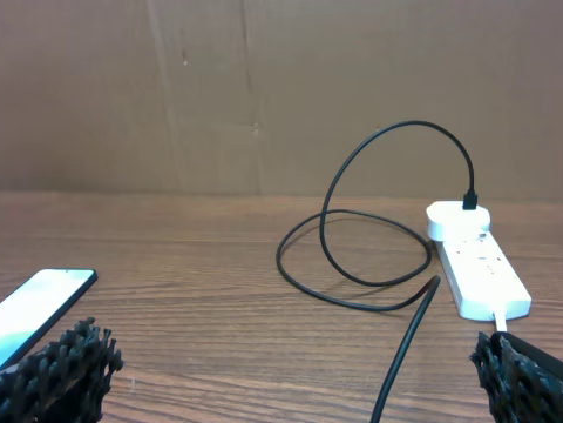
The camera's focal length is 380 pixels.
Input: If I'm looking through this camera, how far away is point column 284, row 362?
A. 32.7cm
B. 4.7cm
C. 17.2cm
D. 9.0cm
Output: A. 32.7cm
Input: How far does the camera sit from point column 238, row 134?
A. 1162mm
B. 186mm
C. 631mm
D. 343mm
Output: C. 631mm
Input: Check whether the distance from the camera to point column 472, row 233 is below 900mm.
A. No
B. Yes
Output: B. Yes
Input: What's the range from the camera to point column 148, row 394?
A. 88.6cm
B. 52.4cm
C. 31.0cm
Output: C. 31.0cm
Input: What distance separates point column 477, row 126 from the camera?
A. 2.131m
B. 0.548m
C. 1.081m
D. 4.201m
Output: B. 0.548m
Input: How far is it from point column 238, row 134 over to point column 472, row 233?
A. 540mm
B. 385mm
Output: B. 385mm
